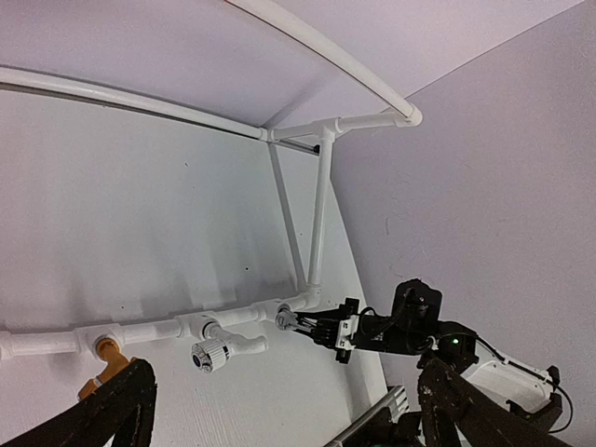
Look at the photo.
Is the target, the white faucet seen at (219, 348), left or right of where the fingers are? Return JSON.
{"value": "left"}
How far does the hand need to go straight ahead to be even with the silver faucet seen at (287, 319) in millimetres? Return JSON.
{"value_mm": 318}
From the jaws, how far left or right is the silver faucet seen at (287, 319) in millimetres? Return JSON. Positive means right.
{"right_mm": -6}
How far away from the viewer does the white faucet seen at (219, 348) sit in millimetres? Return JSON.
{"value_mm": 341}
